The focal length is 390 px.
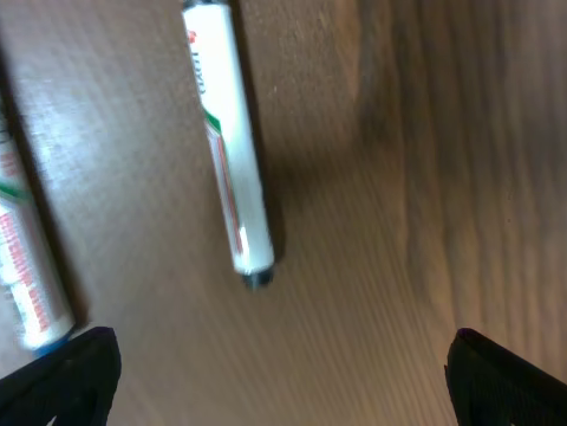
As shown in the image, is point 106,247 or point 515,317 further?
point 515,317

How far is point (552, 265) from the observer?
0.635 ft

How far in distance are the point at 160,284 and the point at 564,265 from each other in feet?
0.648

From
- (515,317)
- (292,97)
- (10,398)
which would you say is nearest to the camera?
(10,398)

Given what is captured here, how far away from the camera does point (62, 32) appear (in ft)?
0.409

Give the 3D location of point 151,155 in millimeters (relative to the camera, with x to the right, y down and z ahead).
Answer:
(-49, -21, 141)

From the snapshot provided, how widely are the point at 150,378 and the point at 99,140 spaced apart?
0.104 meters

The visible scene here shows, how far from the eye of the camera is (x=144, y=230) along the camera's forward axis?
149 mm

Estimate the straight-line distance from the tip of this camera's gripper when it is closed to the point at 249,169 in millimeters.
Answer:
64

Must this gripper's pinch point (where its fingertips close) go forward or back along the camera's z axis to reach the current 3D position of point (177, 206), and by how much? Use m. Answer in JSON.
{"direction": "forward", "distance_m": 0.053}

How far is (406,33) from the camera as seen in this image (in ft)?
0.478

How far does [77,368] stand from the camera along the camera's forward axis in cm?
7.7

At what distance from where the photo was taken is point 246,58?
0.138 meters

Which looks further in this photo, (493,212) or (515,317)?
(515,317)

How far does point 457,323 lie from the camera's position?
19.2cm

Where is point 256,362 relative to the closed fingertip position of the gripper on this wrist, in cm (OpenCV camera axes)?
(-1.1, 3.5, 8.1)

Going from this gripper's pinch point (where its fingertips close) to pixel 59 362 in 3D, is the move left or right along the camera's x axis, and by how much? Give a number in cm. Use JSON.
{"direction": "left", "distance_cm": 4.1}

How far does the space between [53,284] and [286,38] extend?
12.3 centimetres

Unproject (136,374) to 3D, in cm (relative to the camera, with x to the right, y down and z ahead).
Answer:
(-6.4, 7.0, 16.6)

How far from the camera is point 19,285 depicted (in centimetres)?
13.0

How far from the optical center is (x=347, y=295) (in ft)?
0.574

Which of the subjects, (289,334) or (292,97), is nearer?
(292,97)

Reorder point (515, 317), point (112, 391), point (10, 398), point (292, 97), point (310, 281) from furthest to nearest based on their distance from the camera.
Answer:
point (515, 317)
point (310, 281)
point (292, 97)
point (112, 391)
point (10, 398)

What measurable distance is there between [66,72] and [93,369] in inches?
3.87

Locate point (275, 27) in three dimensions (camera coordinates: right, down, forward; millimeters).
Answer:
(-3, -66, 137)

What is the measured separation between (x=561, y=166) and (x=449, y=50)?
0.081m

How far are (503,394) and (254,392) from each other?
0.433ft
